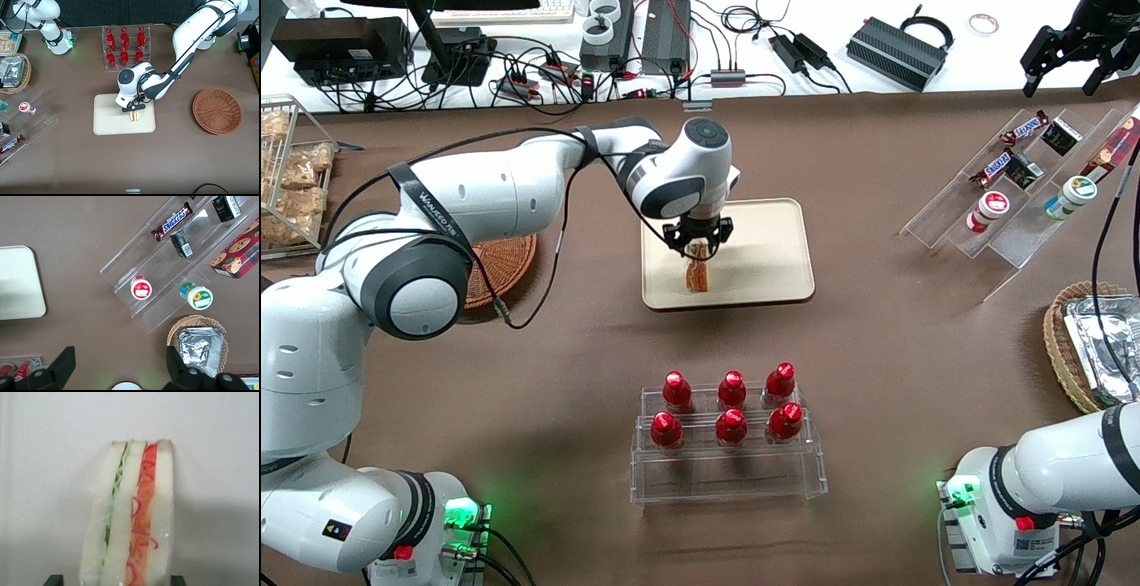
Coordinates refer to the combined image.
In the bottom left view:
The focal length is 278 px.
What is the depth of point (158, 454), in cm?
19.5
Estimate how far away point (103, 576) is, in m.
0.141
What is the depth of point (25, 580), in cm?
23.9
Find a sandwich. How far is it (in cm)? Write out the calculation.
Position in the image: (126, 551)
Opposite edges: (82, 547), (170, 559)
Apparent span = sqrt((170 - 82)^2 + (559 - 547)^2) = 89 px
Real span: about 4.8 cm
Distance from the camera = focal length * real span / apparent span = 278 * 4.8 / 89 = 15.0 cm
